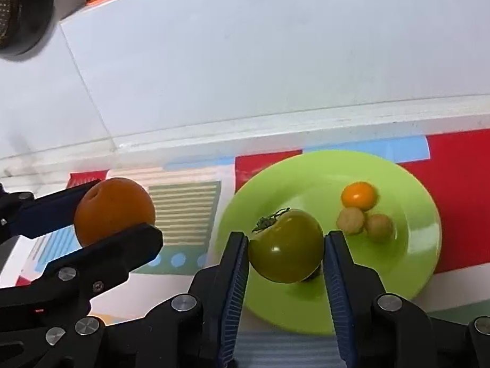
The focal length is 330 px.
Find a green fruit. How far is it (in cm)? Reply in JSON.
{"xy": [285, 244], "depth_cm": 11.0}
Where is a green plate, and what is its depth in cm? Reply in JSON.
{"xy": [308, 181], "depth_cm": 36.7}
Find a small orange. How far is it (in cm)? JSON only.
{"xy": [113, 205], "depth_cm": 12.5}
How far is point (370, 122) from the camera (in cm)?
38.0
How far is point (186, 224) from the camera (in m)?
0.358
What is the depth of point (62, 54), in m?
0.341
